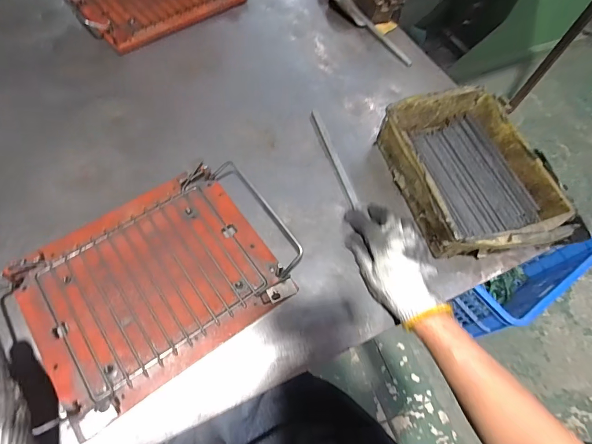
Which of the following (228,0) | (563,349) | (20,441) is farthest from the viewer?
(563,349)

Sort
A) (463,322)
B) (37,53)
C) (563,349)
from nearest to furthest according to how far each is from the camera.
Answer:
(37,53) < (463,322) < (563,349)

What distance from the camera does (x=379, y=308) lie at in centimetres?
49.8

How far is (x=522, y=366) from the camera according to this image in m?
1.189

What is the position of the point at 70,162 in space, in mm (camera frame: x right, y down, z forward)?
(-352, -92, 539)

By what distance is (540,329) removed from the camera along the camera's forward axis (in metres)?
1.259

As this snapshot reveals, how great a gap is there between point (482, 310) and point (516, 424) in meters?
0.714

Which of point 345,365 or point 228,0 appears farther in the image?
point 345,365

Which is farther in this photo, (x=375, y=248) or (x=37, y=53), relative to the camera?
(x=37, y=53)

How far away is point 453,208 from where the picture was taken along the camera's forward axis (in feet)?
1.853

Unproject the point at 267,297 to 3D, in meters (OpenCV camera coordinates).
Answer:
(-0.037, 0.096, 0.462)

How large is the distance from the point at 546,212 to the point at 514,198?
42mm

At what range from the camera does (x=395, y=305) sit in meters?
0.460

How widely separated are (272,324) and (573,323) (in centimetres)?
123.1

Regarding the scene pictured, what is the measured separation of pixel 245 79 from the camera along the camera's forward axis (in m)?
0.672

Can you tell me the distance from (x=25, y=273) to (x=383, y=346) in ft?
3.309

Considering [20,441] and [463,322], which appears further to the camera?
[463,322]

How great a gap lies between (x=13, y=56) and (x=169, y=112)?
0.340 meters

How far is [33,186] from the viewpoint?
0.512 meters

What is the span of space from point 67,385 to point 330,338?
1.051ft

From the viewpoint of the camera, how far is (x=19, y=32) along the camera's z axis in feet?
2.206

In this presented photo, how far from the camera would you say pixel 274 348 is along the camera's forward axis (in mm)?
462

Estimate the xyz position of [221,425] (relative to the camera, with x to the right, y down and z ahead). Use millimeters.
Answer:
(-121, 328, 579)
